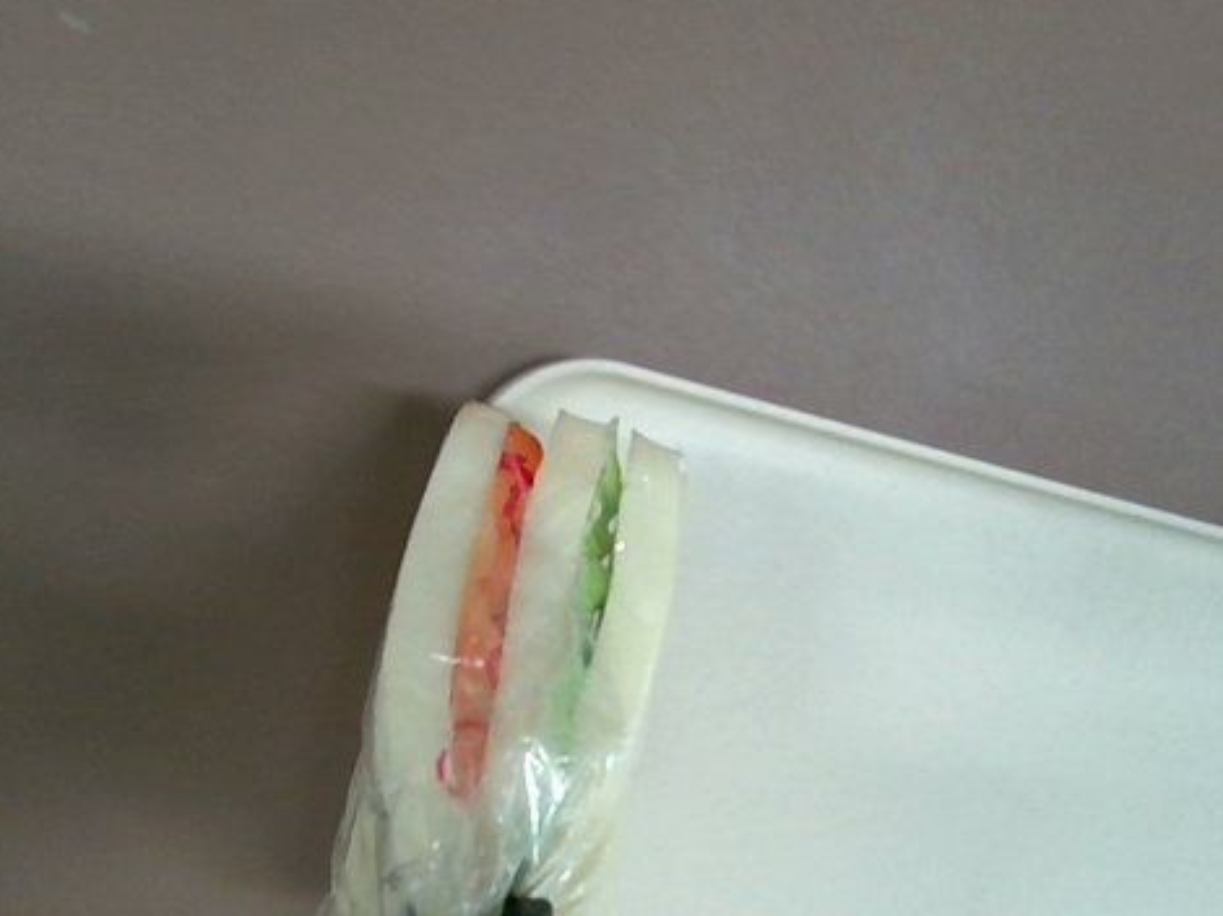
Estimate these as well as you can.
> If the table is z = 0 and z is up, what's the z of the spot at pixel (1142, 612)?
0.0 cm
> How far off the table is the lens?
28.3 cm
